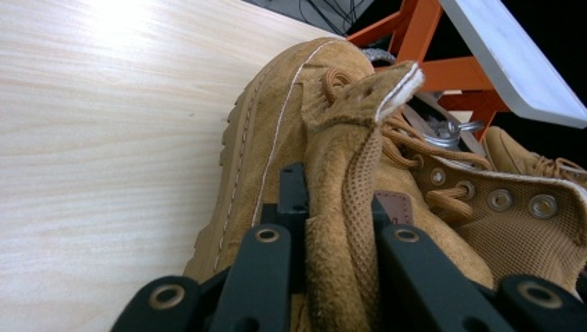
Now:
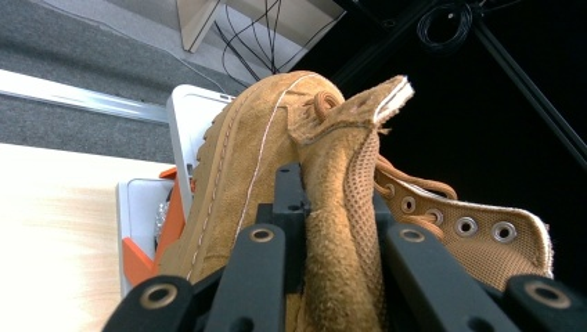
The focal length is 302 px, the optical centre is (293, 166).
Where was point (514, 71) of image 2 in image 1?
out of view
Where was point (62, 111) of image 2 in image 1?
hidden
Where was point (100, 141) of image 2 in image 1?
hidden
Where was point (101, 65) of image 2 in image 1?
hidden
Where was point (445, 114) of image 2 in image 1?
[549, 22]
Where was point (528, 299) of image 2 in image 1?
on the gripper
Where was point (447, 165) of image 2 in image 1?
hidden
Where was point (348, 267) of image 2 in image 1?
moved
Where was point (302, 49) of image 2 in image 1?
out of view
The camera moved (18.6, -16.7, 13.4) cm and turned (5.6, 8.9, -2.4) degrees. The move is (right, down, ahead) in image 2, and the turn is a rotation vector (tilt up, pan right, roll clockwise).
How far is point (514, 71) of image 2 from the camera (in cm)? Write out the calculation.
In image 1: out of view, so can't triangulate
Depth ≈ 88.8 cm
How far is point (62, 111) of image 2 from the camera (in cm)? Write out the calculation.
In image 1: hidden, so can't triangulate
Depth ≈ 100.0 cm
